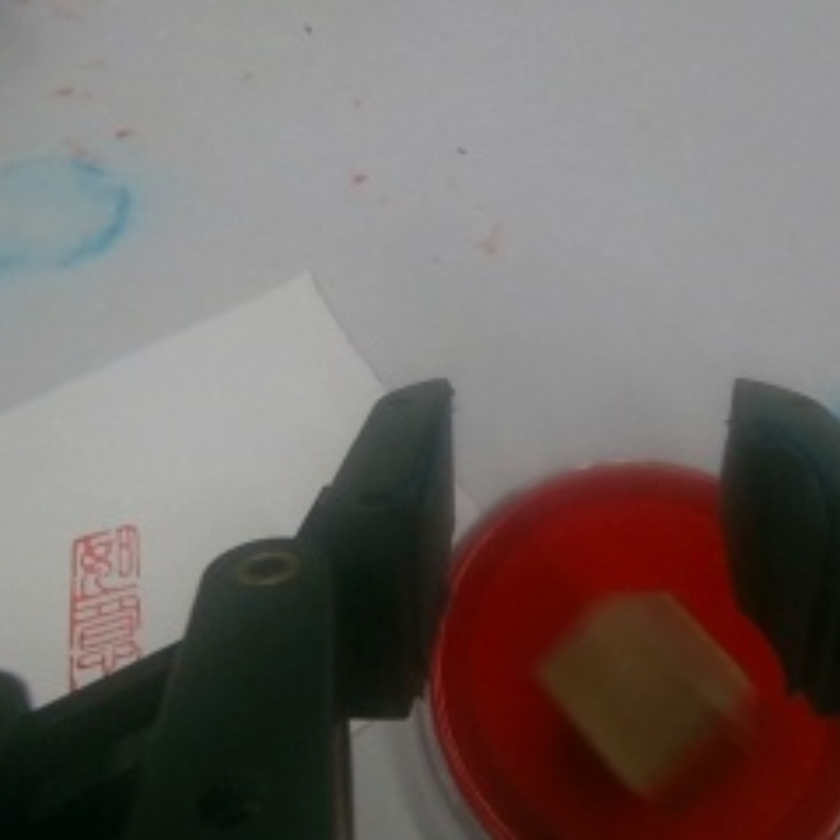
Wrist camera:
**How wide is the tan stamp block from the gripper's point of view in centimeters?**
~2.9 centimeters

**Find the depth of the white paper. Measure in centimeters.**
~15.6 centimeters

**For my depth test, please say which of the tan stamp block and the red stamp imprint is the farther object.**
the red stamp imprint

